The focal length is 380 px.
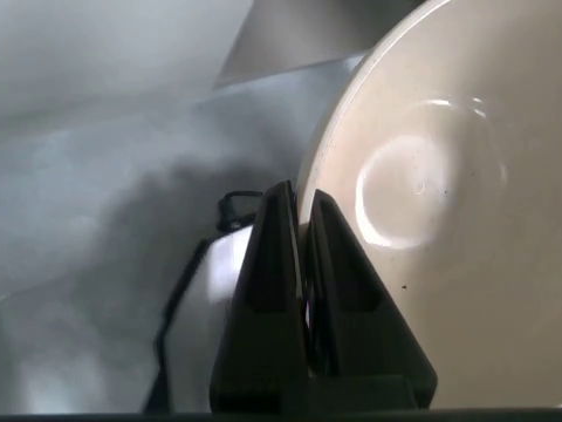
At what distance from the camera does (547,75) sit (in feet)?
0.50

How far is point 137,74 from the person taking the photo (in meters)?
0.42

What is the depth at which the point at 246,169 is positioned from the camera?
2.524ft

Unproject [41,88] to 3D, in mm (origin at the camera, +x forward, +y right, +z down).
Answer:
(367, -236, -121)

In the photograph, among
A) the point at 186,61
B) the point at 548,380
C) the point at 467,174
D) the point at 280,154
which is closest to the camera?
the point at 548,380

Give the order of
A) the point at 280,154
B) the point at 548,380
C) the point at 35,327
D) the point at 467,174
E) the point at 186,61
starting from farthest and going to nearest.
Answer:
the point at 280,154, the point at 35,327, the point at 186,61, the point at 467,174, the point at 548,380

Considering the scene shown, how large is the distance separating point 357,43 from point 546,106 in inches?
25.88

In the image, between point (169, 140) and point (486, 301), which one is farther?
point (169, 140)

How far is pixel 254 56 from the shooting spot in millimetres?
674

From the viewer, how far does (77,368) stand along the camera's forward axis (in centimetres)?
64.4

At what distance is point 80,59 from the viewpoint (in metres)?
0.34

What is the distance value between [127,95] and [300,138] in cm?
42.0

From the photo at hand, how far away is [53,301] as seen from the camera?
62.9 centimetres

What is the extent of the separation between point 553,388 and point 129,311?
669 millimetres

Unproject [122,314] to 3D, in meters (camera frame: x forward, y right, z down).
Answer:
(0.675, -0.287, 0.188)

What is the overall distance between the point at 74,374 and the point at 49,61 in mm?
544

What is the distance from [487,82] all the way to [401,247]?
0.08 meters

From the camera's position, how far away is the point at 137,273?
0.69 meters

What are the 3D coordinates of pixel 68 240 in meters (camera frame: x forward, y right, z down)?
(0.644, -0.368, 0.052)

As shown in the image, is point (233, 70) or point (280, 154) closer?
point (233, 70)

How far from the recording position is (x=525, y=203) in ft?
0.57

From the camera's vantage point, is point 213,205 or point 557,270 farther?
point 213,205

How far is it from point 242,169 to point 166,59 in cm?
36.6
